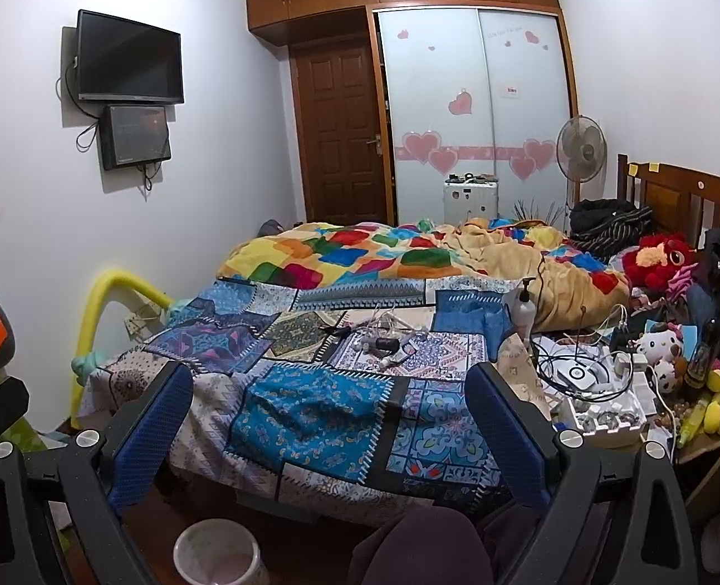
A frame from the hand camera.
the camera and pixel (397, 319) less than 330 millimeters apart? True or false? false
Where in the image do you see the brown wooden door, and how far from the camera (in millimetres)? (341, 133), 2972 millimeters
Ranking pixel (429, 333) and the blue patchwork quilt at pixel (314, 406) by distance from the camera, which comes out farther? Reply in plain English. Pixel (429, 333) is deeper.
Find the distance between the bright multicoloured blanket at pixel (363, 255) and pixel (475, 128). Answer in millimetres. Reply in plain English. Close to 1685 millimeters.
